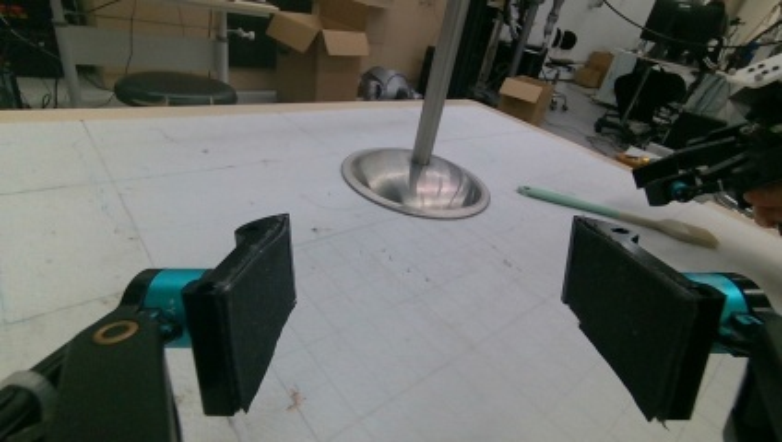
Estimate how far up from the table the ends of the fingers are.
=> 4.1 inches
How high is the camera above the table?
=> 6.6 inches
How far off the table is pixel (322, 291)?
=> 0.0 inches
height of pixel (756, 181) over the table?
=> 3.1 inches
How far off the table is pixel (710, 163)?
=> 3.1 inches
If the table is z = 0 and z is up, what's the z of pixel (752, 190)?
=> 2.8 inches
